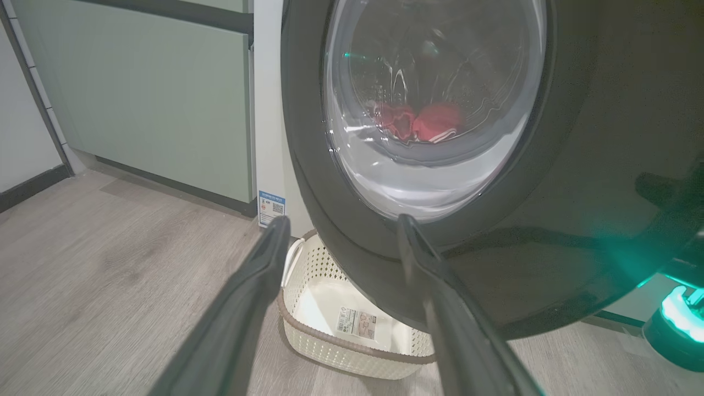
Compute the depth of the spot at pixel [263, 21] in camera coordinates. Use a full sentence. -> The range from the camera to the spot at pixel [263, 21] is 440 millimetres.
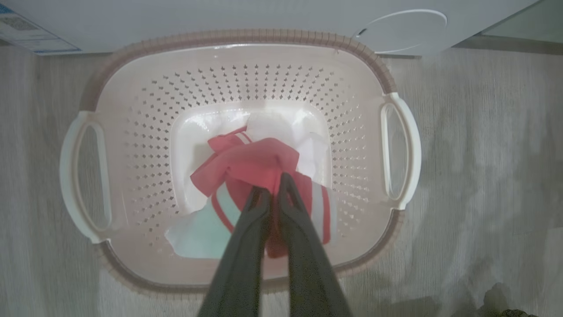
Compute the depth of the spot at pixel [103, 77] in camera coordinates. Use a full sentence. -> The range from the camera to the spot at pixel [103, 77] is 199 millimetres.
